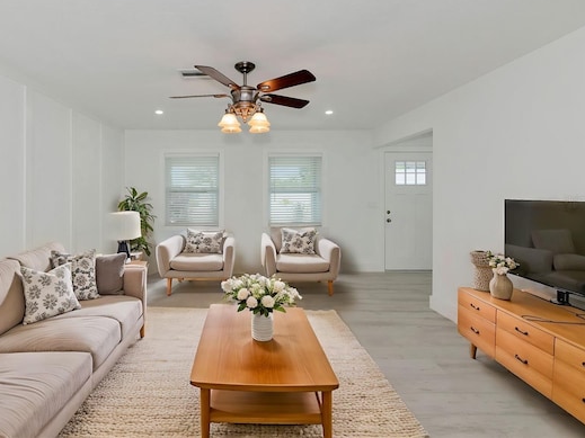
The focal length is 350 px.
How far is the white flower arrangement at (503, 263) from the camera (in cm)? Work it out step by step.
Edge pixels: (486, 255), (519, 266)
Physical span ≈ 25.9 cm
Span in pixels = sqrt((519 - 486)^2 + (266 - 255)^2) = 35 px
Distance from the camera = focal length * physical span / span in pixels = 350 * 25.9 / 35 = 259.0 cm
